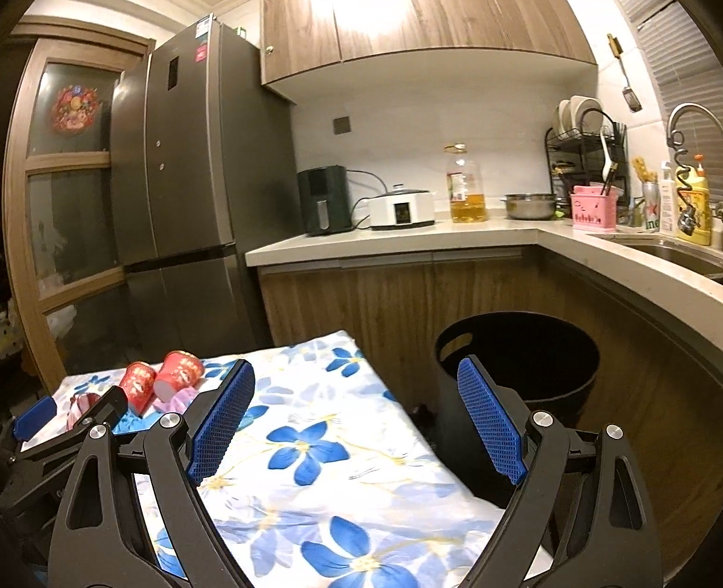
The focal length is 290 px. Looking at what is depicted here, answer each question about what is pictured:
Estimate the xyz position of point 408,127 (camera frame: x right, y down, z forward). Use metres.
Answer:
(0.233, -0.808, 1.214)

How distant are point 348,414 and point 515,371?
28.0cm

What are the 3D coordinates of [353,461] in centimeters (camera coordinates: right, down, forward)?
(-0.8, 17.9, 27.0)

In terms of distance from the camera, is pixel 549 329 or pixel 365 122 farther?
pixel 365 122

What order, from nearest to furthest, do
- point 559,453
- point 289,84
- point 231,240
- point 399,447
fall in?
point 559,453 → point 399,447 → point 231,240 → point 289,84

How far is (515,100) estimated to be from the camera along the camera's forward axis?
40.93 inches

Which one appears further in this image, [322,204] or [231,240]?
[322,204]

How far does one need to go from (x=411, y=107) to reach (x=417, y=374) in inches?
47.75

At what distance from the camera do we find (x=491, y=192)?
122.8cm

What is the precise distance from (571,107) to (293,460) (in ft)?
4.507

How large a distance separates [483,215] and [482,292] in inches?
16.24

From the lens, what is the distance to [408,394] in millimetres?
1020

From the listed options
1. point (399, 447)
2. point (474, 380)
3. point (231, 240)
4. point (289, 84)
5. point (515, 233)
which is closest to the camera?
point (474, 380)

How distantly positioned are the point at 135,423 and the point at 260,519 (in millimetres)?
251

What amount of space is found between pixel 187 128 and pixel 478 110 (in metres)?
1.278

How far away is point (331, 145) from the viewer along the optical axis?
131.3 cm

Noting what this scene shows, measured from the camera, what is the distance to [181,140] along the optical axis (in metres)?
0.742

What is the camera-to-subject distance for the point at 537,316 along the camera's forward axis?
380 mm

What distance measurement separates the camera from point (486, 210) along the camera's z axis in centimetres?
124.2

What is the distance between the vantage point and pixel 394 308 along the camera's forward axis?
921 millimetres

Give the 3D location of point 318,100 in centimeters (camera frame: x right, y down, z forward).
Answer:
(-22.1, -101.5, 124.3)

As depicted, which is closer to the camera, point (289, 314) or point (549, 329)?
point (549, 329)

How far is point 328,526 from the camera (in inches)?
7.41
